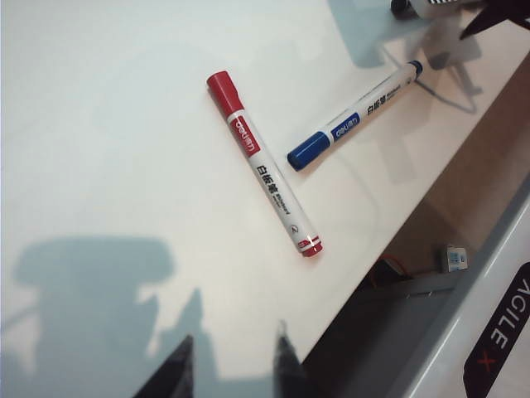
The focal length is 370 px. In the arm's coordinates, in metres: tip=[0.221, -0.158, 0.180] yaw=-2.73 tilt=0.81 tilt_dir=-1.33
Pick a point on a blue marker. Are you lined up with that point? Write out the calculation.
Blue marker: at (357, 116)
Where the gripper would land if it went straight down: (211, 326)
Offset right in the image ≈ 0.098 m
Offset up in the image ≈ 0.155 m
Image right, in the arm's axes = (cos(yaw), sin(yaw)) = (cos(-2.73), sin(-2.73)) = (-0.916, -0.400)
Image up, in the arm's axes = (-sin(yaw), cos(yaw)) = (0.400, -0.916)
Move = offset right × image right + offset up × image up = 0.098 × (-0.916, -0.400) + 0.155 × (0.400, -0.916) = (-0.028, -0.181) m
Goal = tip + move = (0.221, -0.158) + (-0.028, -0.181) = (0.193, -0.339) m
Length of the move = √((-0.028)² + (-0.181)²) = 0.183 m
Lined up (within 0.02 m)? 0.183 ≥ 0.02, so no
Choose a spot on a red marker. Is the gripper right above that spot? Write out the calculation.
Red marker: at (265, 184)
Where the gripper would land if it went straight down: (211, 326)
Offset right in the image ≈ 0.030 m
Offset up in the image ≈ 0.095 m
Image right, in the arm's axes = (cos(yaw), sin(yaw)) = (cos(-2.73), sin(-2.73)) = (-0.916, -0.400)
Image up, in the arm's axes = (-sin(yaw), cos(yaw)) = (0.400, -0.916)
Move = offset right × image right + offset up × image up = 0.030 × (-0.916, -0.400) + 0.095 × (0.400, -0.916) = (0.011, -0.099) m
Goal = tip + move = (0.221, -0.158) + (0.011, -0.099) = (0.232, -0.257) m
Length of the move = √(0.011² + (-0.099)²) = 0.100 m
Lined up (within 0.02 m)? 0.100 ≥ 0.02, so no
